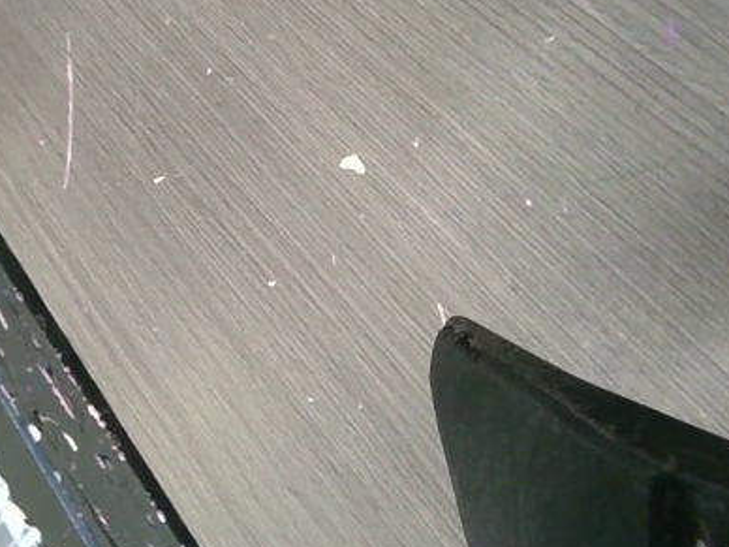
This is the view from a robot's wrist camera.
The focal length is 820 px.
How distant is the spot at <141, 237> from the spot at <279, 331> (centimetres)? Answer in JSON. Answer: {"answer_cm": 9.1}
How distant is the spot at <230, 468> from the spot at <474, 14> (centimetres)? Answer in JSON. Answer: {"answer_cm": 21.7}
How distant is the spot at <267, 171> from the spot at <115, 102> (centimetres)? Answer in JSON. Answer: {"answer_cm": 10.1}
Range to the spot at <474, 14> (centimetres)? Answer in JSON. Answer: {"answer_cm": 27.5}
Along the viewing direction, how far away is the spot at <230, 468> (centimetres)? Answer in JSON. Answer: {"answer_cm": 36.4}
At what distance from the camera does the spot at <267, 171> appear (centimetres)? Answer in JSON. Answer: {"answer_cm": 33.0}
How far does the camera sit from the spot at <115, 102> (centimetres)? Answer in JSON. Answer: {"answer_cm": 37.6}
